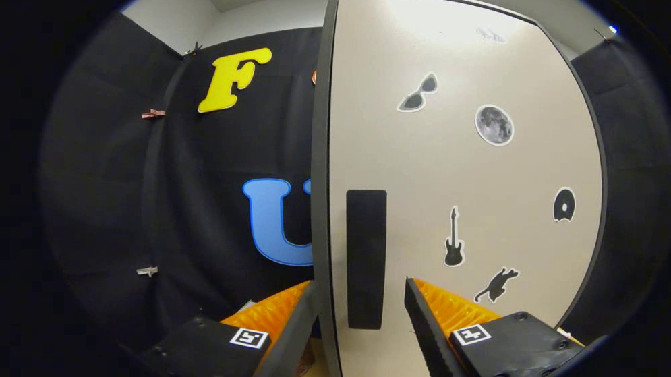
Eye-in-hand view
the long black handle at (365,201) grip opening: 0.03 meters
